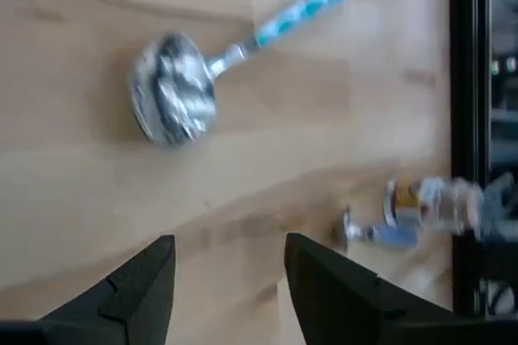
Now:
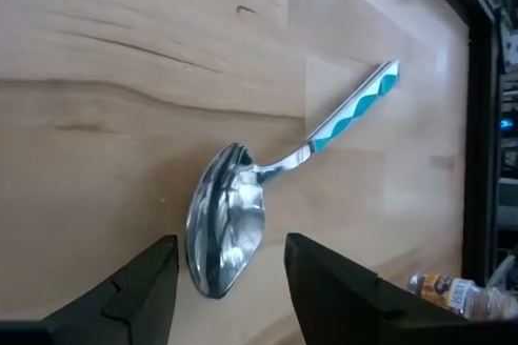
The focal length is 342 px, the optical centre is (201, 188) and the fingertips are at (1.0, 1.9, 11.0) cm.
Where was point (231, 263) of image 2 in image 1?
[184, 124]
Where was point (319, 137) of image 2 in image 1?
[263, 35]
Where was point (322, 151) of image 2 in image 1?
[271, 51]
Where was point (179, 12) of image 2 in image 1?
out of view
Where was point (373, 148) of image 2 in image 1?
[333, 54]
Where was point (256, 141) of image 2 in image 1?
[204, 39]
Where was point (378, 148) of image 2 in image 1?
[339, 55]
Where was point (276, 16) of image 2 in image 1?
out of view
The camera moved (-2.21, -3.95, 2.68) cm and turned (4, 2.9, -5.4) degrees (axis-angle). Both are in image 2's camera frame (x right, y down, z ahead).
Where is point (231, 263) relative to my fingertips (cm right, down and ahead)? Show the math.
In image 1: (184, 124)
Lens distortion: small
Without the rotation = (184, 124) rotated by (-4, -2.9, 5.4) degrees = (172, 146)
Shift in y = 146 − 263 = -117 px
Pixels from centre = 146 − 188 = -42 px
Depth = (focal length × move down − pixels from centre × move ahead) / shift = (342 × (-3.95) − (-42) × 2.68) / (-117) = (-1350.9 − (-112.56)) / (-117) = -1238.34 / (-117) = 10.6 cm
Right of the camera = (x − centre x) × depth / focal length = (231 − 201) × 10.6 / 342 = 0.9 cm
Down from the camera = (y − centre y) × depth / focal length = (263 − 188) × 10.6 / 342 = 2.3 cm
Offset = (right, down, depth) − fingertips = (0.9, 2.3, 10.6) − (1.0, 1.9, 11.0) = (-0.1, 0.4, -0.4) cm
Would the fingertips close on that exact spot? yes
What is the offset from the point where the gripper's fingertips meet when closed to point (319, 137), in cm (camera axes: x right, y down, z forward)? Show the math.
In image 1: (263, 35)
Lens distortion: small
Without the rotation = (263, 35) rotated by (-4, -2.9, 5.4) degrees = (256, 69)
Shift in y = 69 − 137 = -68 px
Pixels from centre = 69 − 188 = -119 px
Depth = (focal length × move down − pixels from centre × move ahead) / shift = (342 × (-3.95) − (-119) × 2.68) / (-68) = (-1350.9 − (-318.92)) / (-68) = -1031.98 / (-68) = 15.2 cm
Right of the camera = (x − centre x) × depth / focal length = (319 − 201) × 15.2 / 342 = 5.2 cm
Down from the camera = (y − centre y) × depth / focal length = (137 − 188) × 15.2 / 342 = -2.3 cm
Offset = (right, down, depth) − fingertips = (5.2, -2.3, 15.2) − (1.0, 1.9, 11.0) = (4.2, -4.2, 4.2) cm
Would the fingertips close on that exact spot? no
